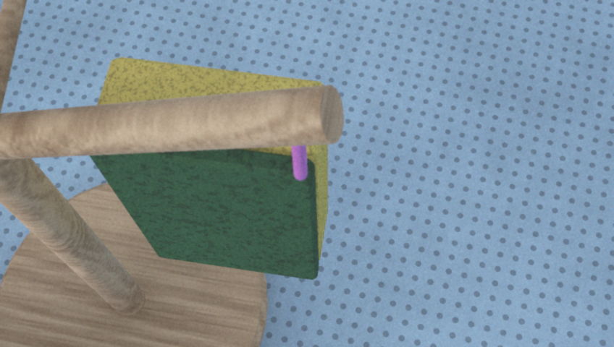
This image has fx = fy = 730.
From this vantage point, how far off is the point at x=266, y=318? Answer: Depth: 14.9 inches.
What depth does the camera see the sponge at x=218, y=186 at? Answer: Depth: 8.1 inches.
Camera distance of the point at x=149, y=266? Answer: Looks like 15.1 inches.
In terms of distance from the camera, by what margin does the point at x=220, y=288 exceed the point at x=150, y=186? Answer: Approximately 6.4 inches.
